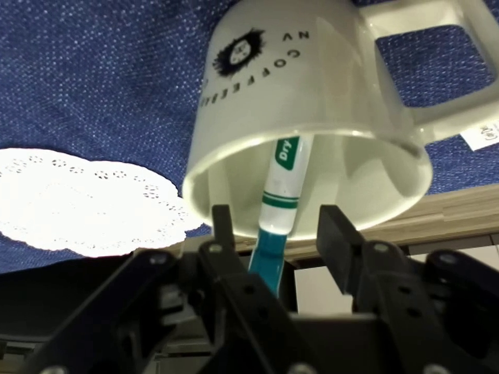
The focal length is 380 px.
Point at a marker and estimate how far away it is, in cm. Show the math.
Position in the image: (290, 160)
Endpoints: (261, 207), (296, 215)
Size in the image = sqrt((296 - 261)**2 + (215 - 207)**2) = 36 px
Physical size ~ 1.7 cm
Distance from the camera = focal length * physical size / size in the image = 380 * 1.7 / 36 = 17.9 cm
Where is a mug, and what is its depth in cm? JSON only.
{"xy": [299, 81], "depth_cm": 12.7}
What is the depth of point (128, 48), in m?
0.192
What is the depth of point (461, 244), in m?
2.466
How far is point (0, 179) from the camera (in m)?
0.317
